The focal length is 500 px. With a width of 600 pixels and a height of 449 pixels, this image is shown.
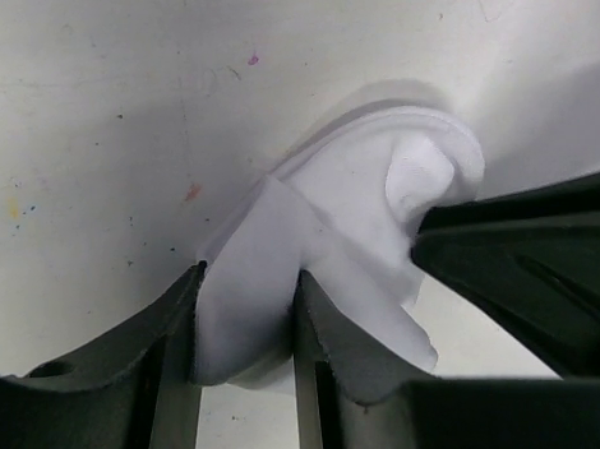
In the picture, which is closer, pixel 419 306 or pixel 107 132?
pixel 107 132

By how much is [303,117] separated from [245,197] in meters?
0.030

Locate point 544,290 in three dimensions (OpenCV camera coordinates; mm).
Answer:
(78, 21, 164)

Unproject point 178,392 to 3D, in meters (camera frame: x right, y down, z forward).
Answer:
(-0.025, 0.035, 0.102)

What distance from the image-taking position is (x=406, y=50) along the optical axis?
166 mm

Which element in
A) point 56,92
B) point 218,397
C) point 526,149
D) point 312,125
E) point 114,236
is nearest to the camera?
point 56,92

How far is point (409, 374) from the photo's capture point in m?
0.076

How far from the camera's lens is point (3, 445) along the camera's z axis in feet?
0.140

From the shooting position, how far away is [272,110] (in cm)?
14.7

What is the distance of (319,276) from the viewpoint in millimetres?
154

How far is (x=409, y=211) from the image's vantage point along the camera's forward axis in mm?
182

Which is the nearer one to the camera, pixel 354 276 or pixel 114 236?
pixel 114 236

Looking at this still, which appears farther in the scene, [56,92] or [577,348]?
[577,348]

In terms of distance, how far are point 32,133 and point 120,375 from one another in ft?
0.240

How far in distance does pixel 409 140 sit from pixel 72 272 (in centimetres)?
11.5

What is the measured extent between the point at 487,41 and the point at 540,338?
106 mm

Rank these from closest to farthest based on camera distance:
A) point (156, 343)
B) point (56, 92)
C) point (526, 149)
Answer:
point (156, 343)
point (56, 92)
point (526, 149)

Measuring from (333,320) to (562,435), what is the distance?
0.071 metres

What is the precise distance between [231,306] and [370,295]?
52 millimetres

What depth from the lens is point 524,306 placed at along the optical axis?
0.555 ft

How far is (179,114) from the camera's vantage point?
0.433 ft

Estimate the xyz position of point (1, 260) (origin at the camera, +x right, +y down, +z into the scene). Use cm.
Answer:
(-7.5, 0.9, 12.1)

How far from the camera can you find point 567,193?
0.178 m
